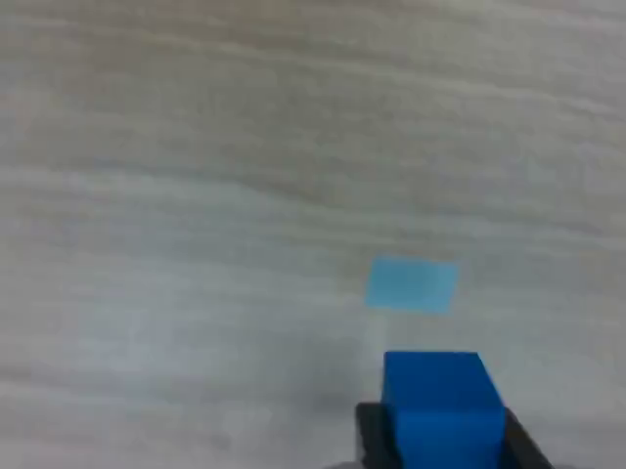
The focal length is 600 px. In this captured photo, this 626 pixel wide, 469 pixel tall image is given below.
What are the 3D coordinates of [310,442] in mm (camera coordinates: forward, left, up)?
(219, 1, -75)

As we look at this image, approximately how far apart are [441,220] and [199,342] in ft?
0.29

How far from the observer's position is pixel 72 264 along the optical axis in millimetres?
182

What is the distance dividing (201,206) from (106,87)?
0.04 m

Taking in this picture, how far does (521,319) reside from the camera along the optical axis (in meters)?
0.20

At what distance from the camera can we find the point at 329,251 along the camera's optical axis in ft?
0.60

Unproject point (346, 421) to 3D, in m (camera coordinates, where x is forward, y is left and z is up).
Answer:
(0.215, -0.012, -0.066)

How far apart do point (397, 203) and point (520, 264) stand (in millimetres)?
45

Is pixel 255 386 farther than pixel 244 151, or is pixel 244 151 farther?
pixel 255 386

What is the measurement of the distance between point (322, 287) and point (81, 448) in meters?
0.11

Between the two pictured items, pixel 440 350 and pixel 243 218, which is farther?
pixel 440 350

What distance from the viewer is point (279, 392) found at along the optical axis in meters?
0.21

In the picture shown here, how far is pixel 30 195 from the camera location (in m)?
0.17

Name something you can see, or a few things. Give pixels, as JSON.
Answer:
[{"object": "dark blue cube", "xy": [434, 403]}]

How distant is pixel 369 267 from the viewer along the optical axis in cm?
18.5

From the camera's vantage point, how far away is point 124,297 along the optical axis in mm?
188

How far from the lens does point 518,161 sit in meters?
0.17
